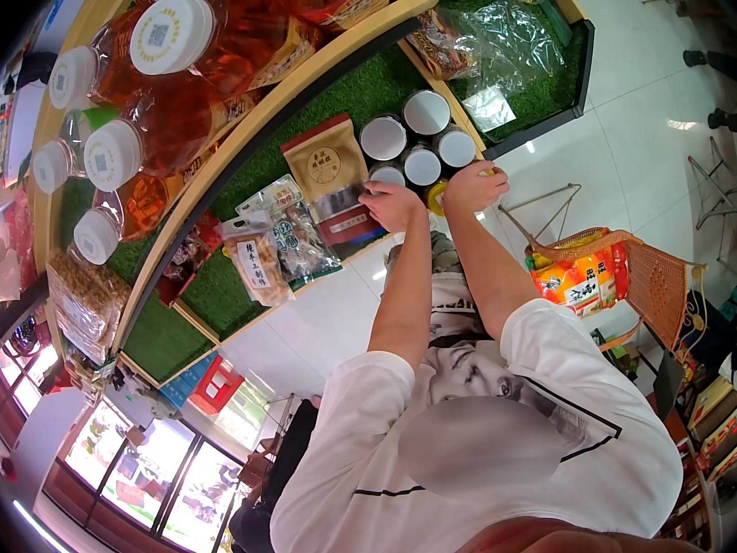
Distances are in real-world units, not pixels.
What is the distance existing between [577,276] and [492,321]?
0.76m

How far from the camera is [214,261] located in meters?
0.86

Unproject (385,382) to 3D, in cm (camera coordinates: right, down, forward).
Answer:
(1.7, 11.4, 28.7)

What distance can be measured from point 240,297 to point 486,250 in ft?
2.85

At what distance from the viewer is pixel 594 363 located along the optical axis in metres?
0.20

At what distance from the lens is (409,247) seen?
447mm

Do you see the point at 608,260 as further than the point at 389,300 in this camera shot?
Yes

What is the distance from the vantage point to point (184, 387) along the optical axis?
1.67 metres

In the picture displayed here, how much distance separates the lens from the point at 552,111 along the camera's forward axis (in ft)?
1.79

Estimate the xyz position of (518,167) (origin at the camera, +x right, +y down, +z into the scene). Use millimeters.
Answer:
(745, -551, 1199)

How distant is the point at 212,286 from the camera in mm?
921

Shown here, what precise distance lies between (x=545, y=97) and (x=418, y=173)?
480 millimetres

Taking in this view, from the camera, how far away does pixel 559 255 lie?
73.7 cm

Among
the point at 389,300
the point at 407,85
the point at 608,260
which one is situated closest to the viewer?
the point at 389,300

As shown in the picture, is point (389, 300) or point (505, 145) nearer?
point (389, 300)

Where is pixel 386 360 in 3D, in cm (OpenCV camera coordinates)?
(2.0, 9.5, 31.0)

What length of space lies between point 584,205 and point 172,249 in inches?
63.18

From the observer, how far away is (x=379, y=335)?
357 mm

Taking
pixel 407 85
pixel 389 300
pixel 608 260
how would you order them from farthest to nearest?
pixel 608 260 > pixel 407 85 > pixel 389 300

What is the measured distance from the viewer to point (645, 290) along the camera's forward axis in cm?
65.1

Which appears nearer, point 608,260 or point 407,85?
point 407,85

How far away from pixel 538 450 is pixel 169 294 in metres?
1.15

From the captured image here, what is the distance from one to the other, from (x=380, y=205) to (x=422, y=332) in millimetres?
281
